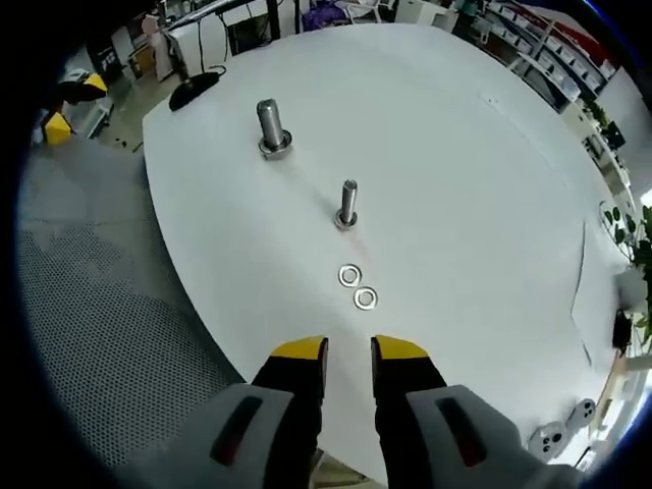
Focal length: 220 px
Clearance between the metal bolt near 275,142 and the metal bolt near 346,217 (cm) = 8.4
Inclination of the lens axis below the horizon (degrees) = 72
